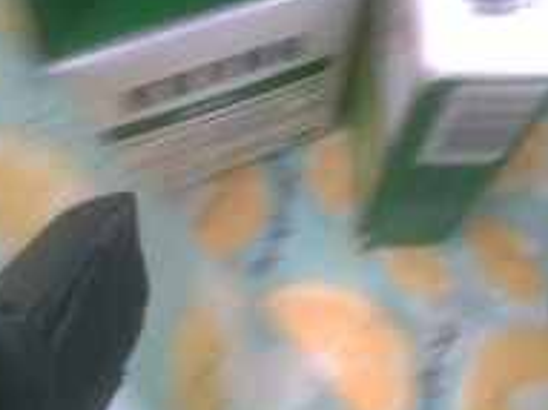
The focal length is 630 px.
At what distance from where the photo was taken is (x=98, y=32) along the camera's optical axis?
12.7cm

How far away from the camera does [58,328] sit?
0.068 metres

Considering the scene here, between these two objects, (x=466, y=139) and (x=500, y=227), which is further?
(x=500, y=227)

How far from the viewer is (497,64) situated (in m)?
0.111

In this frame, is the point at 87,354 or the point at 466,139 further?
the point at 466,139

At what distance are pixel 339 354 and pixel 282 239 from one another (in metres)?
0.037

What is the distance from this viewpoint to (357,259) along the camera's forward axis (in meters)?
0.187

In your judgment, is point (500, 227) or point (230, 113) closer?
point (230, 113)

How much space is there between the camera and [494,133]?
0.422 feet

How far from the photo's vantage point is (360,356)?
0.175 metres

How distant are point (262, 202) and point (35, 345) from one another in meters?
0.131

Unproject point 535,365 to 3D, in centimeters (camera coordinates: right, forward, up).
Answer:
(7.5, 17.7, -4.6)

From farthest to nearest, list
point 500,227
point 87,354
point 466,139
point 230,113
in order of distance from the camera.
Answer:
point 500,227
point 230,113
point 466,139
point 87,354

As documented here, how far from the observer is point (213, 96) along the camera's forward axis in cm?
15.3

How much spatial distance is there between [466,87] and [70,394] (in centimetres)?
8.5

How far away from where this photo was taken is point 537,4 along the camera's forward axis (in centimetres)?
11.6

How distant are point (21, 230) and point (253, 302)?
7.6 centimetres

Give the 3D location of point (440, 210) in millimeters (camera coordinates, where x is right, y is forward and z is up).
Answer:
(44, 165, -1)

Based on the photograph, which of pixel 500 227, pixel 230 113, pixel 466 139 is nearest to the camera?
pixel 466 139

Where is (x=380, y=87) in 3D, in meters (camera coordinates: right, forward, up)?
(0.025, 0.146, 0.028)

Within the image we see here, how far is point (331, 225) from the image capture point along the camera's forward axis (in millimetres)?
191

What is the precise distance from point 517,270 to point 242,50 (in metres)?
0.108

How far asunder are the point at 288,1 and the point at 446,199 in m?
0.064
